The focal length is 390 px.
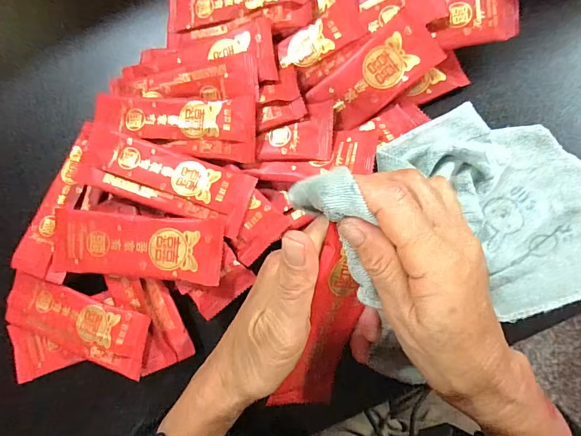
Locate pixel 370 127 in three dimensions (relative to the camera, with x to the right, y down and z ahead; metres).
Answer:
(0.061, -0.067, 0.295)

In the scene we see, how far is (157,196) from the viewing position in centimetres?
29.9

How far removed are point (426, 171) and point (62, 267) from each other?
0.939ft

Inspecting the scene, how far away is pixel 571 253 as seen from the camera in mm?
270

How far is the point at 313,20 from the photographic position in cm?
31.3

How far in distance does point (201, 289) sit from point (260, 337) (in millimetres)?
106

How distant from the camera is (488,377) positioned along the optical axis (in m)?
0.19

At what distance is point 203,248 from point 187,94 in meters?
0.12

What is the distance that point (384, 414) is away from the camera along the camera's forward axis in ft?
1.43

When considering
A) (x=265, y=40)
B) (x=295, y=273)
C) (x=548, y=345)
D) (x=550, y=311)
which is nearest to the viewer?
(x=295, y=273)

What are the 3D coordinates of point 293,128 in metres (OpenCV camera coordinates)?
(0.003, -0.067, 0.301)

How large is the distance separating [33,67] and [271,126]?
390 mm

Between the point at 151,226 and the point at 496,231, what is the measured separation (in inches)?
10.12

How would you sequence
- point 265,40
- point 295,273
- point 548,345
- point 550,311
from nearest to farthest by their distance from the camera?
point 295,273
point 550,311
point 265,40
point 548,345

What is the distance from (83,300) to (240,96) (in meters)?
0.20

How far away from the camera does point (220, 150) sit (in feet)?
0.99

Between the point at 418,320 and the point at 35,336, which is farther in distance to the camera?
the point at 35,336

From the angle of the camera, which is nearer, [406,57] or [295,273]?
[295,273]

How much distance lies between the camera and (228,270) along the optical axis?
0.968 feet

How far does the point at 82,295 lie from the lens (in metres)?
0.31

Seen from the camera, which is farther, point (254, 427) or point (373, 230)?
point (254, 427)

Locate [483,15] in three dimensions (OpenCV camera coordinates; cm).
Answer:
(14.1, -14.6, 28.9)

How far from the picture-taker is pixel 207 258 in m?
0.28
